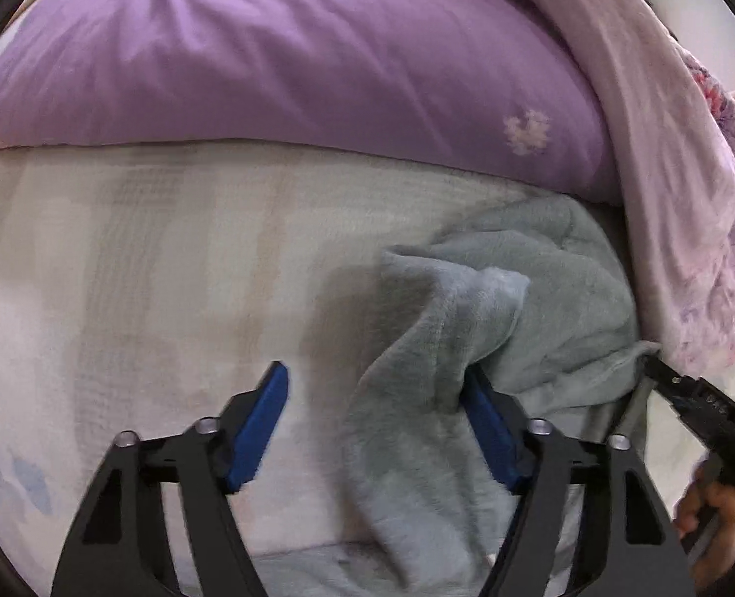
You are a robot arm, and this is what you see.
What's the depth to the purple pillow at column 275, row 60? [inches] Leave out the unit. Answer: 4.5
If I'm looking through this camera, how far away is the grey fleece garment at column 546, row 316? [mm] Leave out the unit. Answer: 142
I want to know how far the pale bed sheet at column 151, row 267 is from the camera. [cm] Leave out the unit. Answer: 15.0
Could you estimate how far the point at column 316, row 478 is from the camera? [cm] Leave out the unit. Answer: 15.0
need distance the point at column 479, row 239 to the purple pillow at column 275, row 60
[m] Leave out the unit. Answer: 0.147
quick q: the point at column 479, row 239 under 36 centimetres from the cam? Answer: yep
